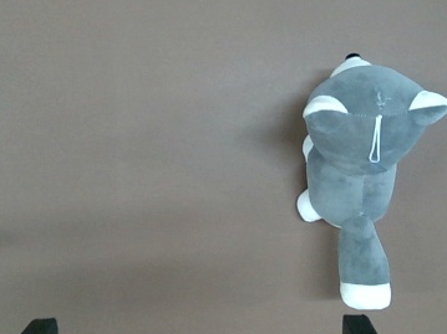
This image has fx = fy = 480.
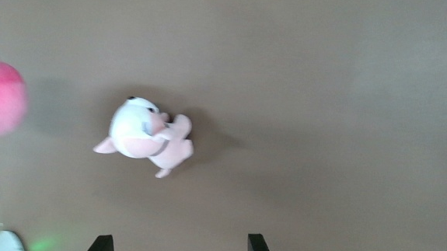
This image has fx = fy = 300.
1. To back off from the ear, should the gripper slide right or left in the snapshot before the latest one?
Left.
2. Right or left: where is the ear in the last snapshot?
Left.
